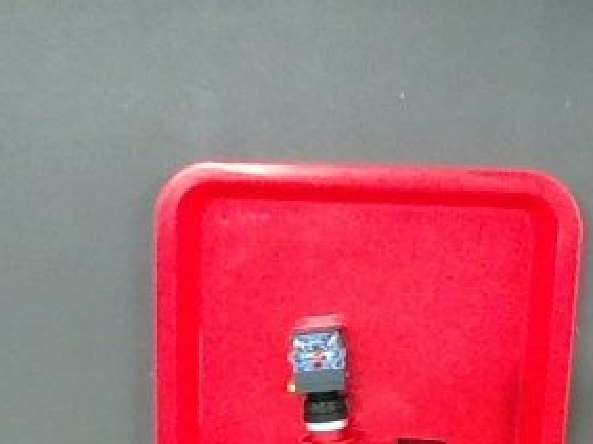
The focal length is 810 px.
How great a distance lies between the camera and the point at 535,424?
513mm

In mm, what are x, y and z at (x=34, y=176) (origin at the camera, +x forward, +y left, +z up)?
(557, 177, 29)

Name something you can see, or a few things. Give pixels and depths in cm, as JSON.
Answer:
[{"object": "tray", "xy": [235, 434], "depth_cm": 55.1}, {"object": "buttons", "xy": [321, 373], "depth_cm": 51.5}]

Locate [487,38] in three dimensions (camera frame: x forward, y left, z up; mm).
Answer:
(520, -118, 112)

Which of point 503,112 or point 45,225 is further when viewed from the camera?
point 45,225

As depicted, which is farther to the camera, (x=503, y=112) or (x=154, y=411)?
(x=154, y=411)

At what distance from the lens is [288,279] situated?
541mm

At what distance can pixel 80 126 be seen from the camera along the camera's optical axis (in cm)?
55.2

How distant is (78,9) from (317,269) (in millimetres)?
230

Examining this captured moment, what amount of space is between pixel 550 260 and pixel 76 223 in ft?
1.02

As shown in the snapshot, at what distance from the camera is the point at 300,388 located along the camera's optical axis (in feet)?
1.70

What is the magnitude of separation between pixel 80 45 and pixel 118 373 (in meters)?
0.22

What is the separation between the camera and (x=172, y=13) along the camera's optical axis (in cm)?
54.1

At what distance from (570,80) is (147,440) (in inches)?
14.49

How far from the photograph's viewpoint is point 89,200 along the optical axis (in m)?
0.55

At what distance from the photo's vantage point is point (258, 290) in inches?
21.42

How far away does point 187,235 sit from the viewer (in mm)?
535

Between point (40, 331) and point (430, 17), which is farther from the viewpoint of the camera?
point (40, 331)
